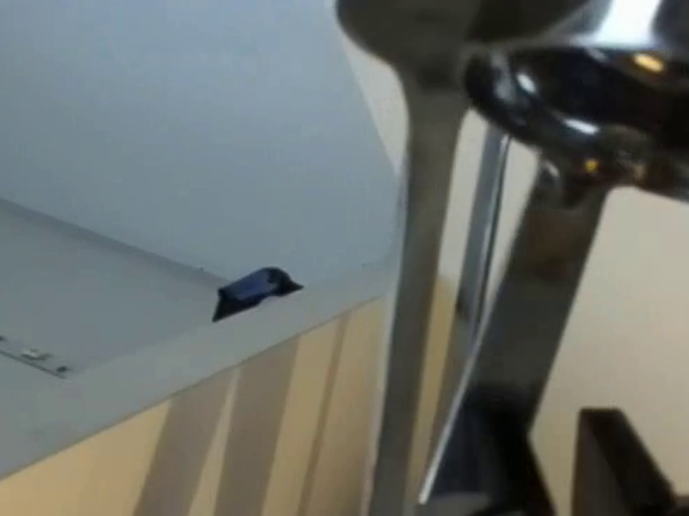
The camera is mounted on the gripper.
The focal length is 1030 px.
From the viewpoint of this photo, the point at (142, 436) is 21.2 cm away.
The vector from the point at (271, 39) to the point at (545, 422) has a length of 19.2 cm.
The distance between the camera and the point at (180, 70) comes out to 44.8 cm.
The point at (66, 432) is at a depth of 18.9 cm.
